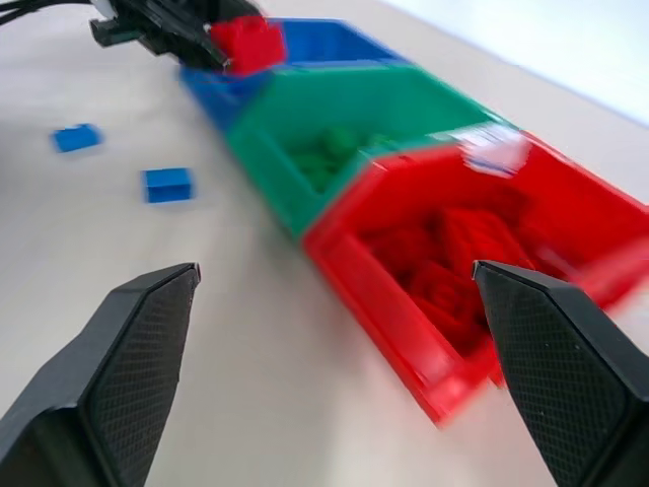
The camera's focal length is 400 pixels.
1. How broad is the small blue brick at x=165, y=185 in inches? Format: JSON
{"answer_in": 1.2}
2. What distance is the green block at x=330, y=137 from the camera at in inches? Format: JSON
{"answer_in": 13.0}
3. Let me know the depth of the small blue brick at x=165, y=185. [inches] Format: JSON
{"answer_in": 11.0}
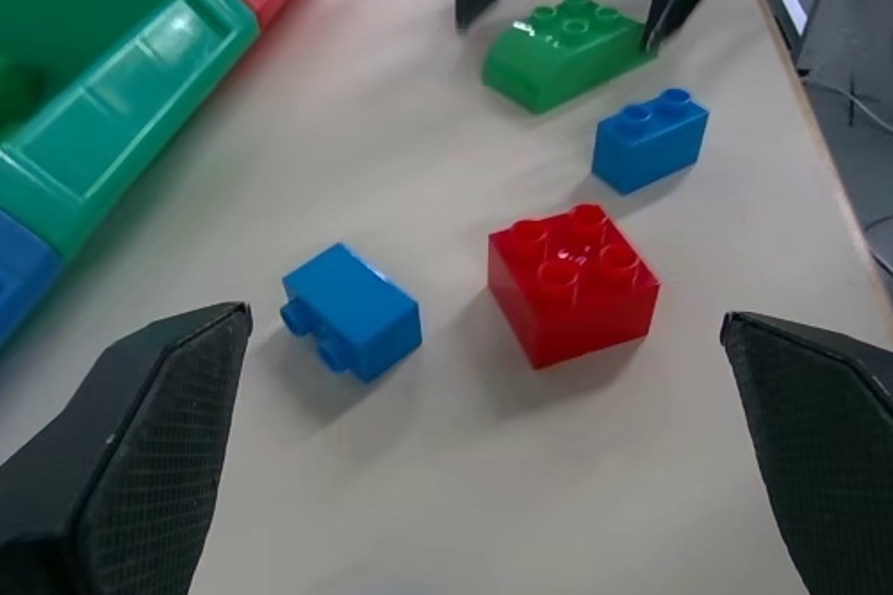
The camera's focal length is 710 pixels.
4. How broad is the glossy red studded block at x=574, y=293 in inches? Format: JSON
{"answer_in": 1.5}
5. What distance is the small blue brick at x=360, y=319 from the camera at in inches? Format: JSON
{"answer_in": 6.8}
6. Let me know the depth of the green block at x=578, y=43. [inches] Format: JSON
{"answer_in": 10.0}
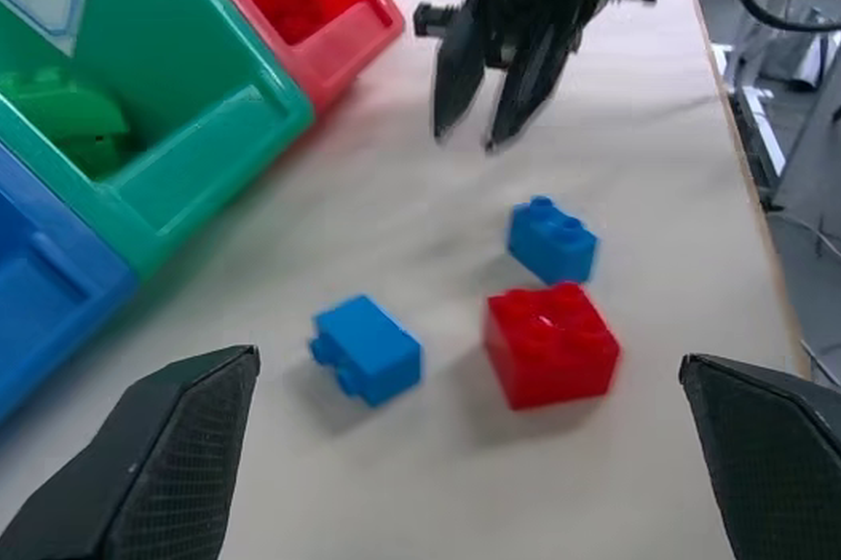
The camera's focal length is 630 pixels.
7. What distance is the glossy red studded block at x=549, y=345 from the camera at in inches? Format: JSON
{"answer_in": 7.2}
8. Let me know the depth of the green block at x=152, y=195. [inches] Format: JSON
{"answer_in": 8.1}
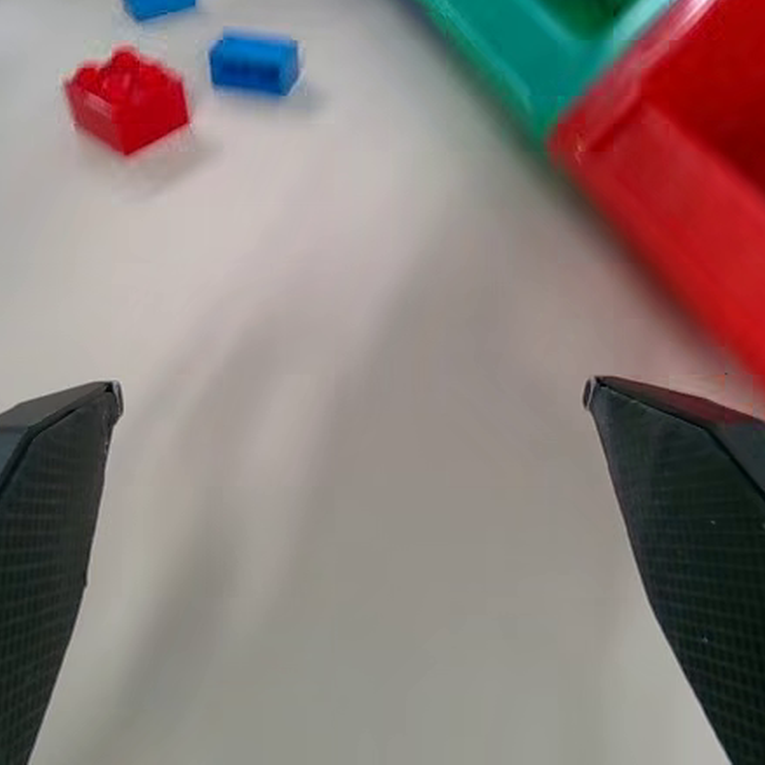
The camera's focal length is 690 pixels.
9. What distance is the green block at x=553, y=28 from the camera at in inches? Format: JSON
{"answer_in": 8.6}
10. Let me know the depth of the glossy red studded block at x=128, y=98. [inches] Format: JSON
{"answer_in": 9.5}
